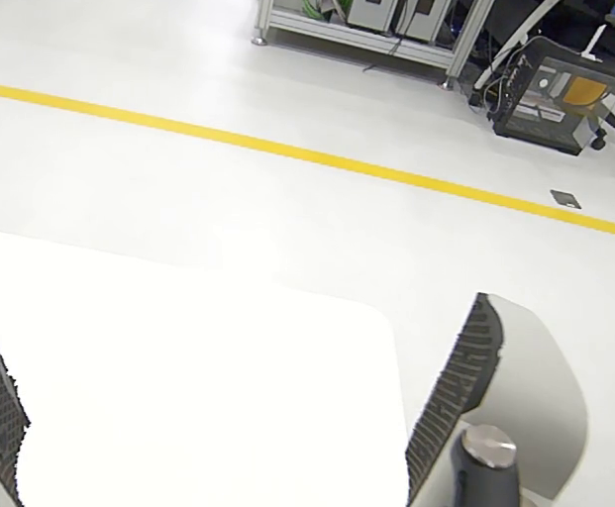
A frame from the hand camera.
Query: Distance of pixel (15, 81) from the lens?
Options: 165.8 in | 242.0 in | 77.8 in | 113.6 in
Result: 77.8 in
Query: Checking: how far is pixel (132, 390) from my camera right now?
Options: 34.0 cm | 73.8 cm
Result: 34.0 cm
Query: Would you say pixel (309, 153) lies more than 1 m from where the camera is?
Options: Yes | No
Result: Yes
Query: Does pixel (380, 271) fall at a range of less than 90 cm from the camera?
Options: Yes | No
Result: No
